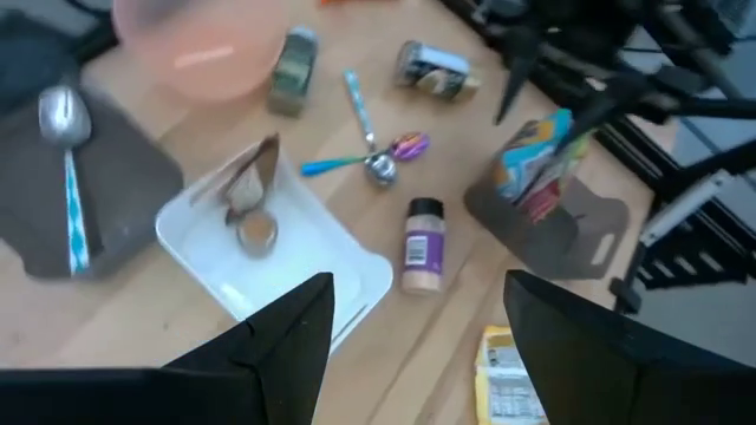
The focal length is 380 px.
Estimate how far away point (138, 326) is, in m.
0.367
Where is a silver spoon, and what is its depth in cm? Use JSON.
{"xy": [64, 113], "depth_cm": 37.9}
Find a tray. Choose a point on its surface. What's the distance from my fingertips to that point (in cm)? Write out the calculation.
Where the fingertips would meet: at (416, 283), depth ≈ 11.0 cm
Tray: at (245, 281), depth ≈ 40.7 cm
Ahead = object depth − fingertip depth = 40.7 − 11.0 = 29.7 cm
Right of the fingertips ≈ -15.5 cm
Down from the fingertips ≈ 5.0 cm
Total distance = √(ahead² + right² + down²) = √(29.7² + (-15.5)² + 5.0²) = 33.9 cm
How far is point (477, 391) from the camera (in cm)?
44.1
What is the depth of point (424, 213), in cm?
45.9
